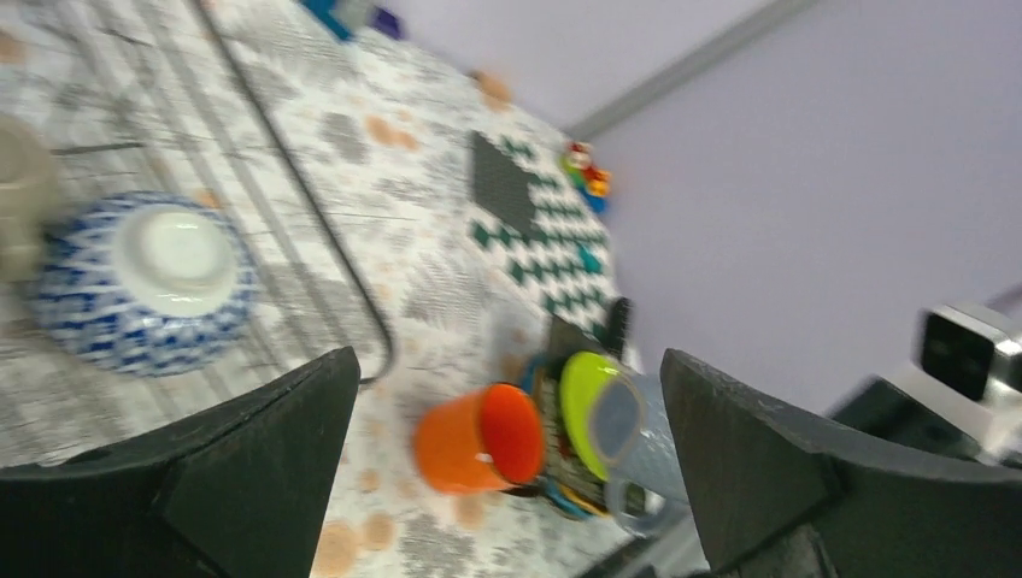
Cropping away the half of the image with the patterned bowl seen at (144, 300), which half would be kept, right or left? -> Right
If the grey cup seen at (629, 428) and the orange mug were lined up directly in front of the lens without changing how far each is from it, which would be at least partly hidden, the grey cup or the orange mug? -> The orange mug
A rope from the camera is just long enough to reach the grey cup. Would it reach the orange mug too? -> No
